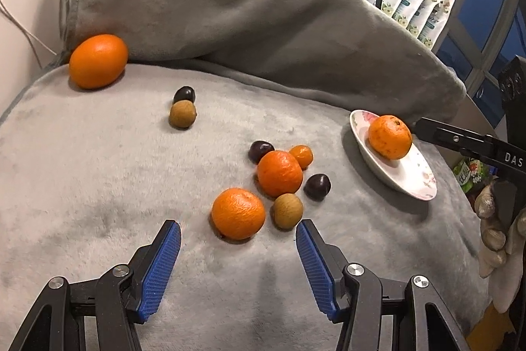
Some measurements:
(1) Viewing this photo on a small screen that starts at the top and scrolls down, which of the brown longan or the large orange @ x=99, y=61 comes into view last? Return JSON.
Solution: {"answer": "the brown longan"}
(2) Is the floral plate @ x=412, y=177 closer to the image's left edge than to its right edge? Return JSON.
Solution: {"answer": "no"}
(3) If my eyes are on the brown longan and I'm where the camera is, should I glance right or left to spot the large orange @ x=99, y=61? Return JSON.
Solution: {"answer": "left"}
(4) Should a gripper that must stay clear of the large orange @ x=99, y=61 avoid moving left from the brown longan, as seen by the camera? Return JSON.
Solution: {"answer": "yes"}
